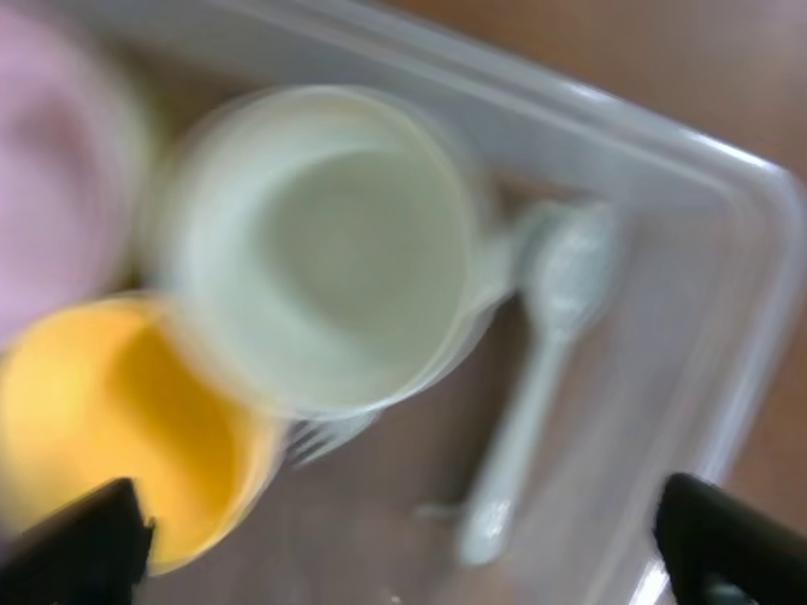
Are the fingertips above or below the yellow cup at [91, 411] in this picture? below
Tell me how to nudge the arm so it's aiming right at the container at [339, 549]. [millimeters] left: 32, down: 145
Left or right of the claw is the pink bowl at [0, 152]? left
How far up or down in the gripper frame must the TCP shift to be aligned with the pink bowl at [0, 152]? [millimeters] up: 36
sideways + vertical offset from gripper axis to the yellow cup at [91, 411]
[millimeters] left: 94, down: 27
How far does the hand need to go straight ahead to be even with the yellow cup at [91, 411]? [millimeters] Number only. 63
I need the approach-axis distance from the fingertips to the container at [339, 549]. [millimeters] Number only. 114
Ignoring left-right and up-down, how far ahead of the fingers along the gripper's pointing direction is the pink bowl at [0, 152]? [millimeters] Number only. 130
